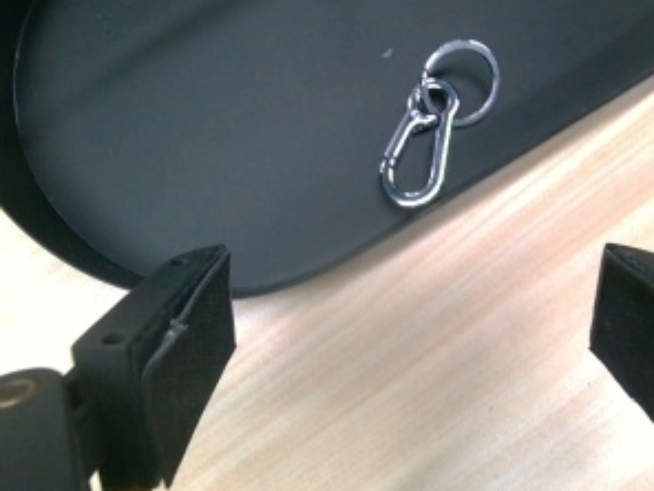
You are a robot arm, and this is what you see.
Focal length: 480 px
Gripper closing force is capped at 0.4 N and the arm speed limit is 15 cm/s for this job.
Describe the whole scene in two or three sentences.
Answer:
A dark tray with a rounded edge sits on a light wood-grain surface, and a shiny silver carabiner with a ring attached lies inside it. Two black gripper fingers are open at the lower left and right edges of the view, with nothing between them.
The black oval tray at column 120, row 118 is how far from the camera (m)?
Answer:
Roughly 0.178 m from the viewpoint.
Please report the distance between the lens and the small silver clip at column 412, row 160. (in m)
Answer:
The depth is 0.176 m.
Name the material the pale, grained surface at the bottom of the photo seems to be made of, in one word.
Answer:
Wood
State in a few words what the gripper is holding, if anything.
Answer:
Nothing; it's empty
Please compute the straight-line distance between the surface at column 615, row 363 and the black oval tray at column 120, row 118. (in m)
Answer:
That's roughly 0.172 m.
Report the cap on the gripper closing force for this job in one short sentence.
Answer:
The gripper closing force is capped at 0.4 N.
